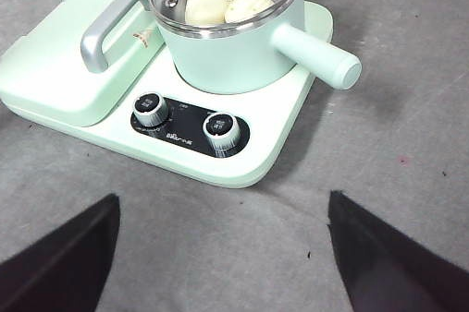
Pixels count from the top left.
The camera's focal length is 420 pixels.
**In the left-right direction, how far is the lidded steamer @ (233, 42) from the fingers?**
0.010 m right.

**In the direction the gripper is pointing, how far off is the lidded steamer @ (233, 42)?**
0.270 m.

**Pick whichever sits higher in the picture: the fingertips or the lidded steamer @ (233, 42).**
The lidded steamer @ (233, 42).

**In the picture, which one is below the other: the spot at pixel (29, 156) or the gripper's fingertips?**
The gripper's fingertips.

